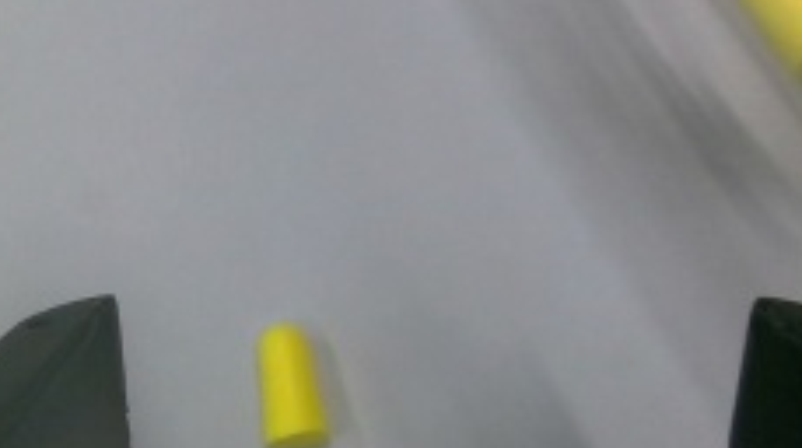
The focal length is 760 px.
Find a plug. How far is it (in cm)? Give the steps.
Pixel: (295, 390)
Endpoints: (260, 388), (316, 384)
Size in the image = sqrt((316 - 260)^2 + (388 - 384)^2) = 56 px
Physical size ≈ 1.1 cm
Depth = focal length * physical size / size in the image = 760 * 1.1 / 56 = 14.9 cm
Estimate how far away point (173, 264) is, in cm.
17.1
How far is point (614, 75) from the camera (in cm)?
17.9
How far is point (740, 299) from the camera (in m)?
0.155
